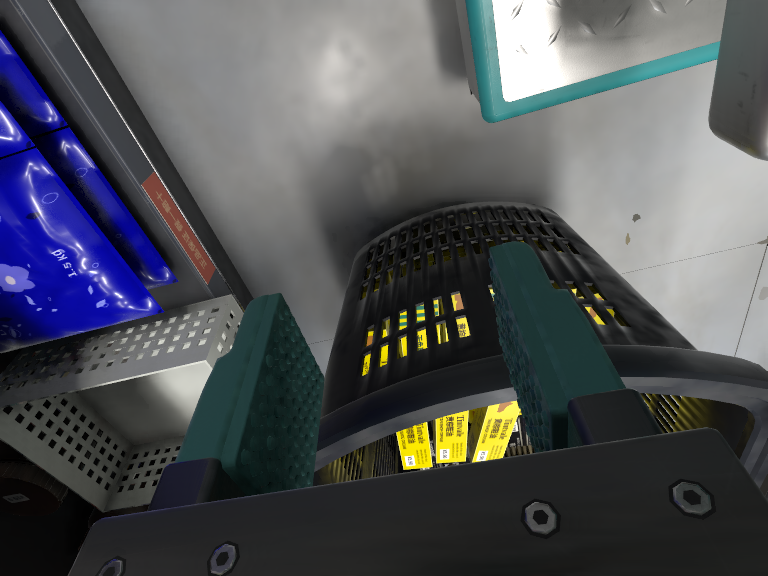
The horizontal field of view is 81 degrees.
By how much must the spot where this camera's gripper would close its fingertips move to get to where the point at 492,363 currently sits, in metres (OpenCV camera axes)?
(0.069, 0.041, 0.169)

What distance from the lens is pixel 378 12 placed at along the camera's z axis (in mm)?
482

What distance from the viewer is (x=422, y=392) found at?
300mm

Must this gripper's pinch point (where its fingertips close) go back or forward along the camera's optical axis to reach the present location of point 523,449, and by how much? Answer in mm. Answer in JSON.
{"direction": "forward", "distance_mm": 510}

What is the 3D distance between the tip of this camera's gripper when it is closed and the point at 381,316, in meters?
0.307

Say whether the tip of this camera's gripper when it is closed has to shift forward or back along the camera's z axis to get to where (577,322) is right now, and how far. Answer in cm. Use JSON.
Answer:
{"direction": "back", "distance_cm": 4.4}

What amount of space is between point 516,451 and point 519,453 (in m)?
0.012

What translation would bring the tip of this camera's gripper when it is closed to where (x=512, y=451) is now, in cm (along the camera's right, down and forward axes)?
(18.1, 22.5, 51.0)

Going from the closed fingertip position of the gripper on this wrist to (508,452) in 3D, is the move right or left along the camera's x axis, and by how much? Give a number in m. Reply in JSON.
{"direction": "right", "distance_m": 0.175}

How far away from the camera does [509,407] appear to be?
53.2 centimetres

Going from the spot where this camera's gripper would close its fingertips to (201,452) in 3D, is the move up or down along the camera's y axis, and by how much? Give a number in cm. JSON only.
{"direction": "down", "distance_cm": 2.2}

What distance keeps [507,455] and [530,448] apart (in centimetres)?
3.5

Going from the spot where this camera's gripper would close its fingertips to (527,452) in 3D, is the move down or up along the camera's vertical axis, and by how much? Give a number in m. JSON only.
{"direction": "down", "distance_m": 0.229}

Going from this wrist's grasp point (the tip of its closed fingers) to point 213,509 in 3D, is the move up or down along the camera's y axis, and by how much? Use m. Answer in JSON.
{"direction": "down", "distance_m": 0.025}

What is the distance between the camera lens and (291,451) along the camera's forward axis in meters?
0.107

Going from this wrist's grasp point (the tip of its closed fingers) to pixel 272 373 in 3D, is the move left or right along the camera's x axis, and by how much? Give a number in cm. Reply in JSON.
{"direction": "left", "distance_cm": 3.1}

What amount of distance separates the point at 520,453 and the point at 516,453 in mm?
12

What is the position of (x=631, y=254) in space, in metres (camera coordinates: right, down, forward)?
(0.379, -0.051, 0.684)

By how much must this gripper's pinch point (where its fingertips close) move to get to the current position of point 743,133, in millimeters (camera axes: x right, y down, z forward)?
(177, -87, 94)

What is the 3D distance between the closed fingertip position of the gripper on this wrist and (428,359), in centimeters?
22.9
